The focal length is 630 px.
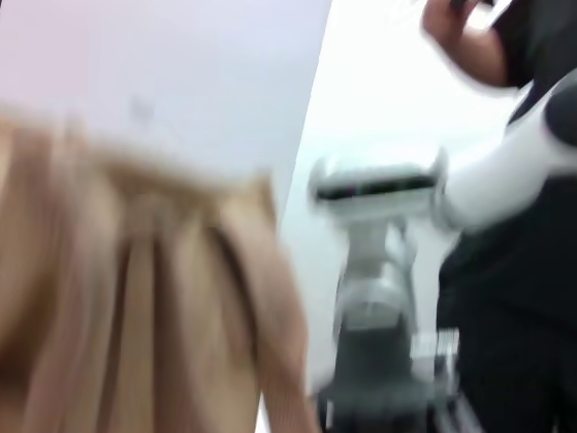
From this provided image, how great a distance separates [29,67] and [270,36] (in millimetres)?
270

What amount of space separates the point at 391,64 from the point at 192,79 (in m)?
0.371

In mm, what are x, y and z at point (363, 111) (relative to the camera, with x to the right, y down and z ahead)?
(114, -160, 956)

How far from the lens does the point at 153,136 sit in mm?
719

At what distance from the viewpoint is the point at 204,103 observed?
72.1 centimetres

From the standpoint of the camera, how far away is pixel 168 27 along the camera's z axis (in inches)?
27.79

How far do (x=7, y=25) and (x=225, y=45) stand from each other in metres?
0.234

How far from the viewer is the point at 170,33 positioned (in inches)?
27.83

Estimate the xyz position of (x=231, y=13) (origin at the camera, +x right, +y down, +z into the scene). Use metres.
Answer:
(-0.064, -0.229, 0.712)

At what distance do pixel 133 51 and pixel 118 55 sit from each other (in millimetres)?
18

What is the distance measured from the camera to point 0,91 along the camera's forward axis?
0.689 metres

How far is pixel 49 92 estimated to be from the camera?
0.702m

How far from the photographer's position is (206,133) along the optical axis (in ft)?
2.380

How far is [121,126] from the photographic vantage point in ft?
2.344

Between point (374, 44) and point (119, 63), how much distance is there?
1.361 feet

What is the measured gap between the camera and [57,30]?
0.696m

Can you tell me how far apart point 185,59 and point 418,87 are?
408 millimetres

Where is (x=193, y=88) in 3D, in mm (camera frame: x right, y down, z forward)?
(-108, -147, 717)
